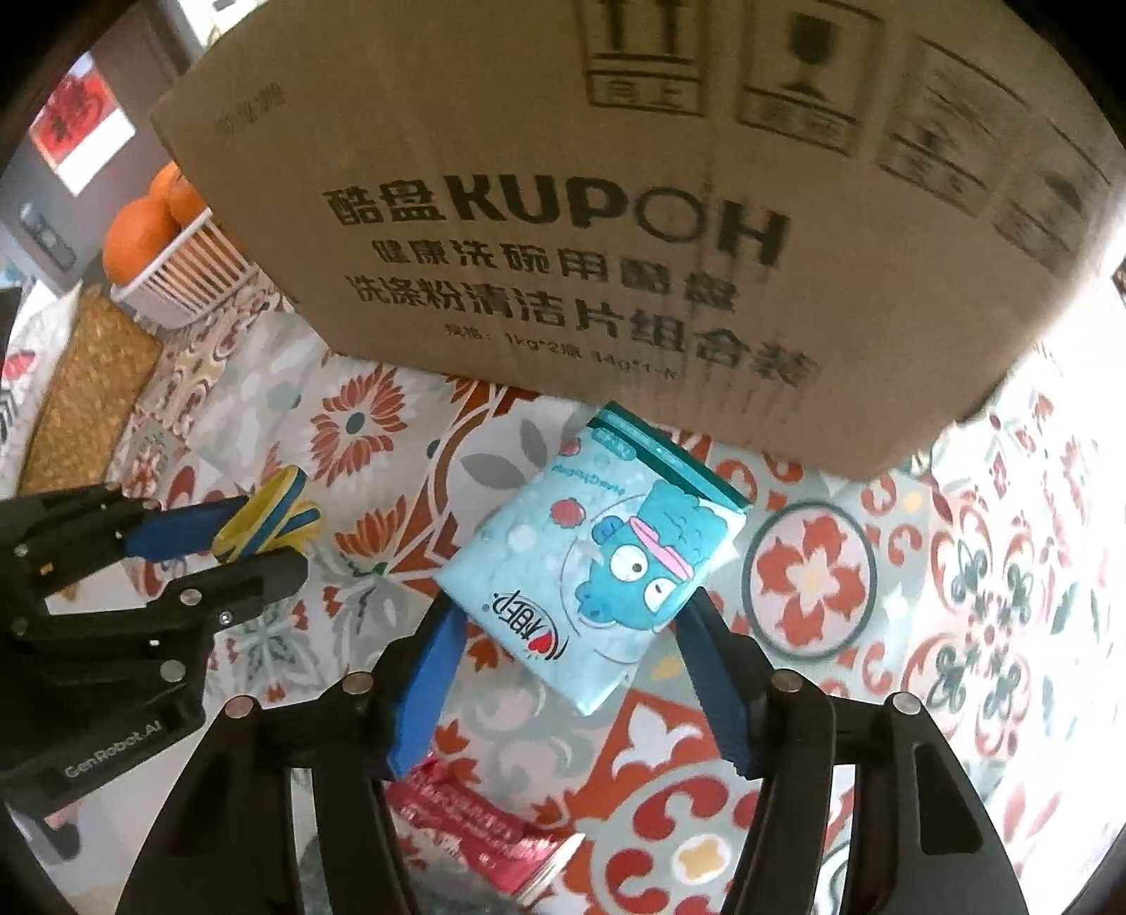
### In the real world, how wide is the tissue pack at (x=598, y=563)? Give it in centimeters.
I'd say 6.2 centimeters.

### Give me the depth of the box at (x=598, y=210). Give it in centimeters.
About 6.7 centimeters from the camera.

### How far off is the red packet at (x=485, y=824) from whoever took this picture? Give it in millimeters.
It's 95 millimeters away.

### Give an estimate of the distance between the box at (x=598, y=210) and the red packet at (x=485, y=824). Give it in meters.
My estimate is 0.153 meters.

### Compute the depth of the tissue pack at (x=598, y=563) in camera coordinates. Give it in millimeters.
The tissue pack at (x=598, y=563) sits about 96 millimeters away.

